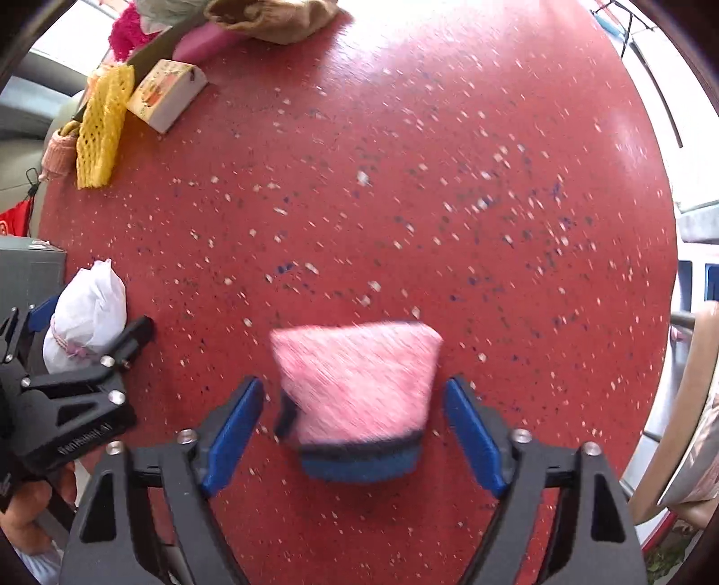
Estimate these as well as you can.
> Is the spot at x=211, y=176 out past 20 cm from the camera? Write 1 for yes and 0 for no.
0
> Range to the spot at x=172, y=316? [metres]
0.144
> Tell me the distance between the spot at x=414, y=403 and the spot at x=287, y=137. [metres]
0.141
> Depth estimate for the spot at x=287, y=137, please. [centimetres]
12.5
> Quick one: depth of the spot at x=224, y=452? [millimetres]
72
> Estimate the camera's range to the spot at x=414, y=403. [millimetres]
96
